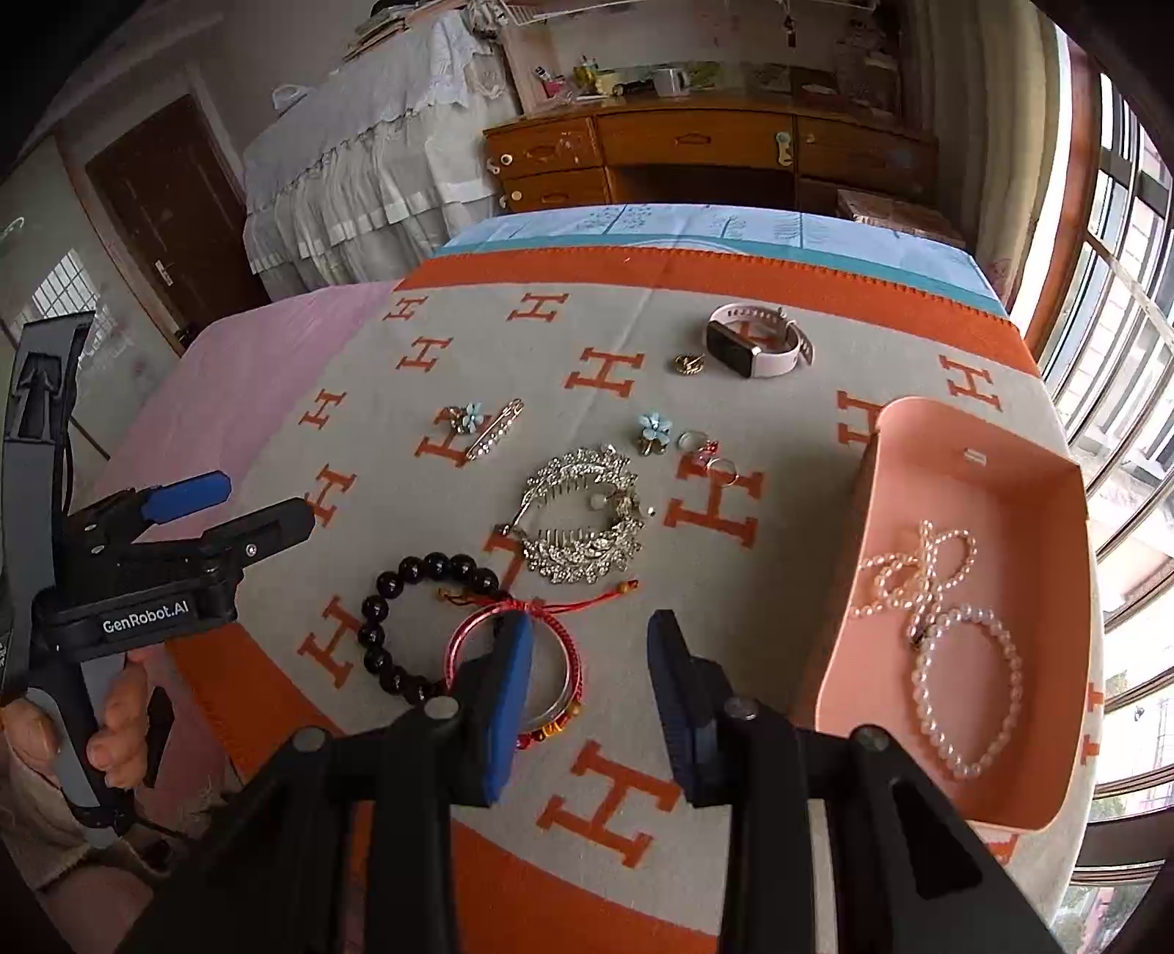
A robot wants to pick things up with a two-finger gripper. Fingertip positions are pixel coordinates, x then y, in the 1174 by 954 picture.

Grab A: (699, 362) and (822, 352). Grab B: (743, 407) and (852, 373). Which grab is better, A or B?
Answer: A

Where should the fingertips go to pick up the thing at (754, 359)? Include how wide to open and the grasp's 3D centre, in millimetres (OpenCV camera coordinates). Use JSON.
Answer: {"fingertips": [[692, 340], [825, 353]], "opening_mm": 90, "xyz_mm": [112, -105, 266]}

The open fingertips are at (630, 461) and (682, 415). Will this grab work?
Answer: Yes

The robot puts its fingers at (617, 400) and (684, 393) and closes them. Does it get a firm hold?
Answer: No

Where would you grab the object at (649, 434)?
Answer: [[620, 442], [693, 432]]

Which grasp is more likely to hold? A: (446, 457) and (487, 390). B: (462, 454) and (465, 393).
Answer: A

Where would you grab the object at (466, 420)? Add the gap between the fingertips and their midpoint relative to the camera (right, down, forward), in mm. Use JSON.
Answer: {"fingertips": [[441, 455], [484, 391]], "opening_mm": 58, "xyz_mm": [-83, -56, 286]}

